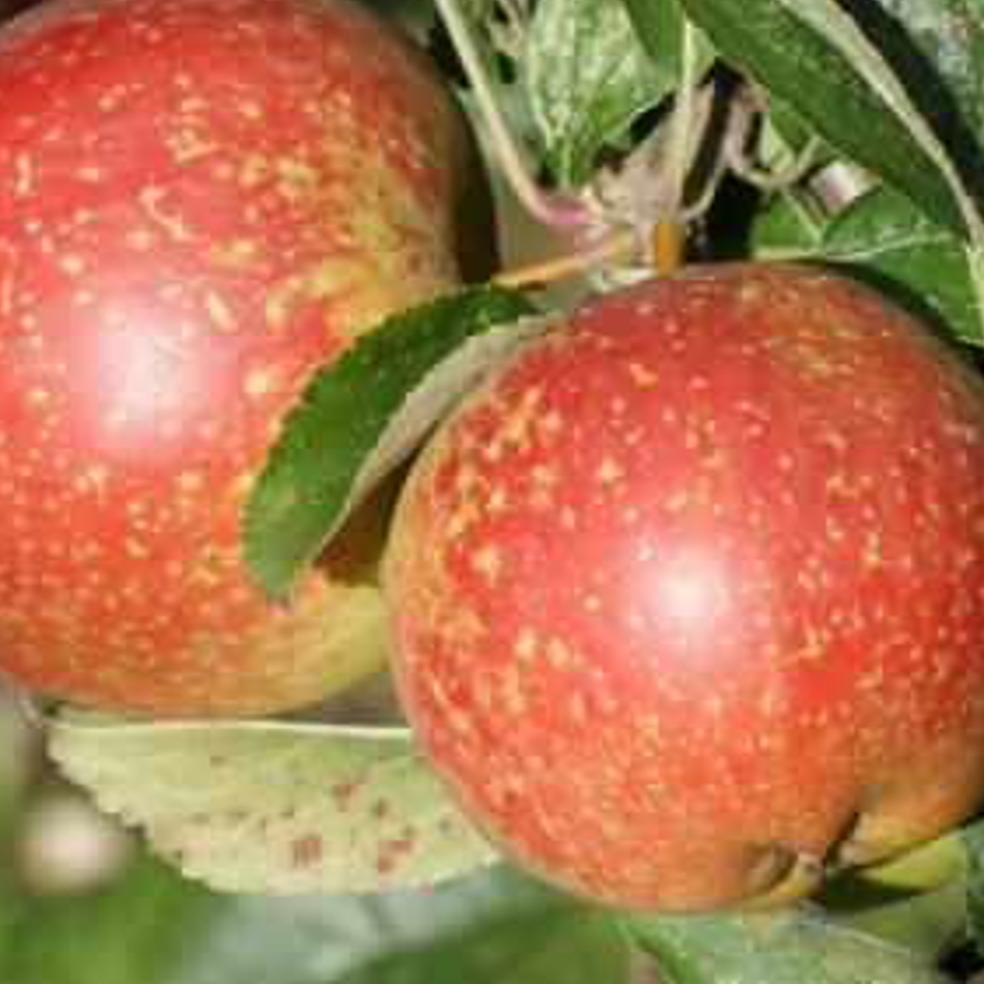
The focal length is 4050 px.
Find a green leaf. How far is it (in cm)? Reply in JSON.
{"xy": [271, 800], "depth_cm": 41.6}
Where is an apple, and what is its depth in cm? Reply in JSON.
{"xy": [131, 323], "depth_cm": 37.5}
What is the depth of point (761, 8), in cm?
34.6
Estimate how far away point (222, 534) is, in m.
0.38
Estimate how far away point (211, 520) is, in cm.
38.0
